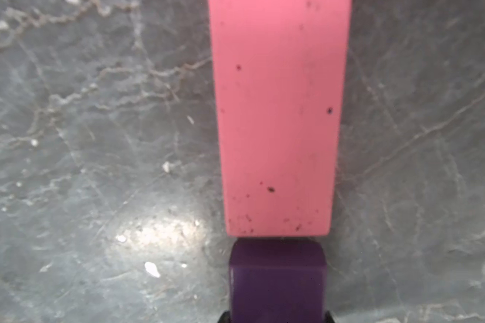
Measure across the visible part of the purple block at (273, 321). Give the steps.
True span ≈ 2.9 cm
Edge pixels: (230, 321), (323, 321)
Span in the image = 323 − 230 = 93 px
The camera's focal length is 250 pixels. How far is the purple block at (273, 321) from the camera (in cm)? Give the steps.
Distance = focal length × true span / span in the image = 250 × 2.9 / 93 = 7.8 cm
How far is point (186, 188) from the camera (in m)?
0.079
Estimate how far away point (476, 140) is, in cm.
7.6
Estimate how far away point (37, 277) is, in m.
0.091
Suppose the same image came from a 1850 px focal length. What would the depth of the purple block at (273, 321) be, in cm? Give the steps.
Distance = focal length × true span / span in the image = 1850 × 2.9 / 93 = 57.7 cm
